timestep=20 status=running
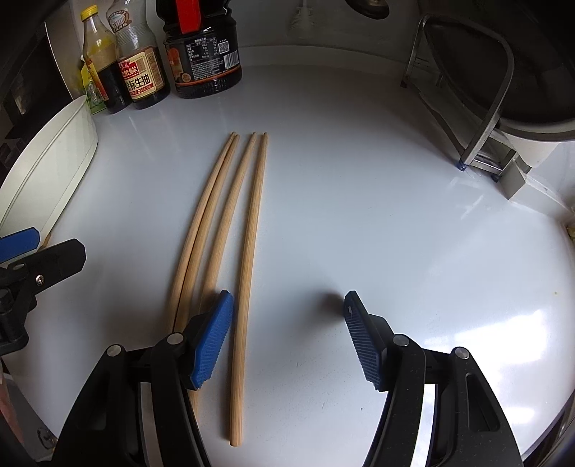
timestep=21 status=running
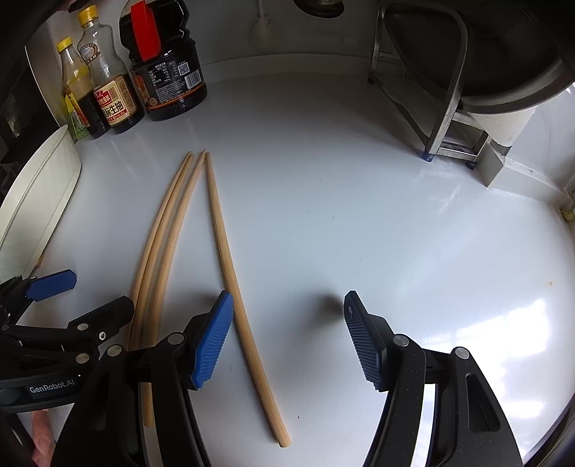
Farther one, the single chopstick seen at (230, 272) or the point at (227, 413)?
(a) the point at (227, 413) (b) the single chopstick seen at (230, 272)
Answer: b
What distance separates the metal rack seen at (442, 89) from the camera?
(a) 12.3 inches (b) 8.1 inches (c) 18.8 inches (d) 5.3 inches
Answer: d
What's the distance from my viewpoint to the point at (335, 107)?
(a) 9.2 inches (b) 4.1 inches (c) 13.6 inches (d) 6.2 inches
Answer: a
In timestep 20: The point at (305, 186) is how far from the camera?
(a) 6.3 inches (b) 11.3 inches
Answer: a
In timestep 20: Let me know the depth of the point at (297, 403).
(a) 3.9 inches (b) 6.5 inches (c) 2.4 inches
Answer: a
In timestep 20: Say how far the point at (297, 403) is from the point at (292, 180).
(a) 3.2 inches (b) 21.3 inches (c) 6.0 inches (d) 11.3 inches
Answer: c
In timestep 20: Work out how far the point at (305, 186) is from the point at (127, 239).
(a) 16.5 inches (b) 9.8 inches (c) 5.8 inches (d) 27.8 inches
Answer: c
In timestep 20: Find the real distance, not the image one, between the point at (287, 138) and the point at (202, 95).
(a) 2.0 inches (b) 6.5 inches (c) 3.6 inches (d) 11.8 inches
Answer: b
